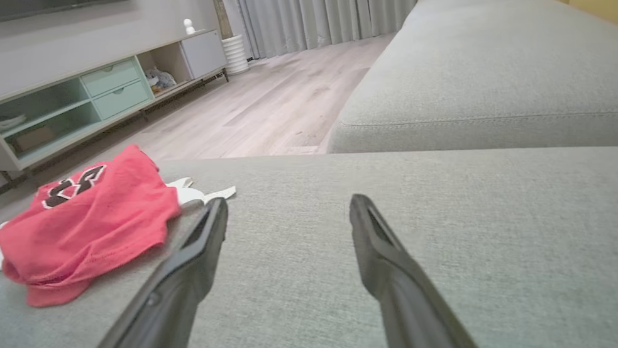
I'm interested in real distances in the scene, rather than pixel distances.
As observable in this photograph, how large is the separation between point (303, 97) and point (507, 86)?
5.043ft

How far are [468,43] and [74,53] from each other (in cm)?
243.0

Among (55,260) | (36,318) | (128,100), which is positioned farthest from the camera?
(128,100)

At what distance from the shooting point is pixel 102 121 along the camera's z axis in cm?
189.2

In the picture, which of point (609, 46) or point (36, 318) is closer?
point (36, 318)

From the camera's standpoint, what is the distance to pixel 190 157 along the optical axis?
1.499m

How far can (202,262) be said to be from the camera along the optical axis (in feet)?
0.264

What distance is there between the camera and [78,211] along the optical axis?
0.905 feet

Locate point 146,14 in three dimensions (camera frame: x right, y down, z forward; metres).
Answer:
(-1.368, -1.346, 2.525)

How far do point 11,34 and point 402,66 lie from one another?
2.292 metres

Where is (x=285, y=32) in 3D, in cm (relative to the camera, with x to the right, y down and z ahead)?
(-28.3, -165.7, 365.4)

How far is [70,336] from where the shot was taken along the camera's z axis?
19.3 cm

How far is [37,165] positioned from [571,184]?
249.8cm

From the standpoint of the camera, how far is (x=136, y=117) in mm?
2495

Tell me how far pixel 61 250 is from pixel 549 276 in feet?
1.145

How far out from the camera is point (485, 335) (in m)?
0.144

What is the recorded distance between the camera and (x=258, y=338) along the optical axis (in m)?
0.165

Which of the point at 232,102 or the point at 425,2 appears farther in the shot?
the point at 232,102

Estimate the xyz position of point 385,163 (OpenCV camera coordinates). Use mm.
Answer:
(75, -10, 317)

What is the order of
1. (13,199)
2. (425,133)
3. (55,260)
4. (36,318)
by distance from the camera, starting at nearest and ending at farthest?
(36,318) < (55,260) < (425,133) < (13,199)

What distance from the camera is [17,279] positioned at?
0.232m

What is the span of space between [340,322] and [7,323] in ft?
0.875

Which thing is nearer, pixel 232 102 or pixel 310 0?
pixel 232 102
